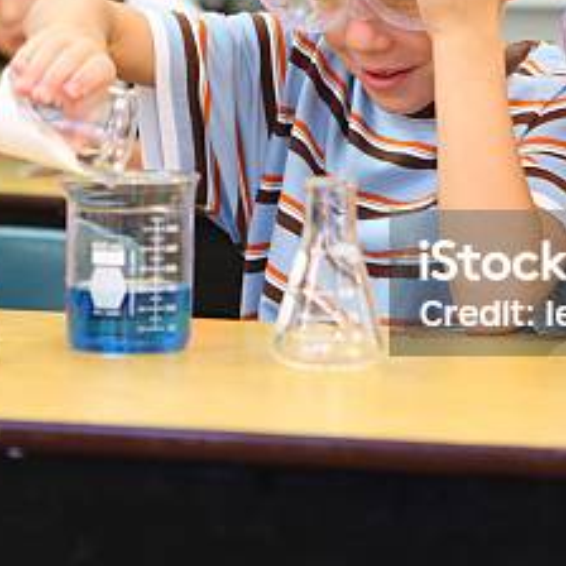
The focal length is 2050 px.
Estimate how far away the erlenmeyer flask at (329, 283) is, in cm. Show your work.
Endpoints: (328, 176), (328, 366)
Actual size ≈ 15.6 cm
Size in the image = 366 − 176 = 190 px
Depth = focal length × actual size / size in the image = 2050 × 15.6 / 190 = 168.3 cm
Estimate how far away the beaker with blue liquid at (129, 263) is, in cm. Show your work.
Endpoints: (129, 172), (129, 354)
Actual size ≈ 15.2 cm
Size in the image = 354 − 172 = 182 px
Depth = focal length × actual size / size in the image = 2050 × 15.2 / 182 = 171.2 cm
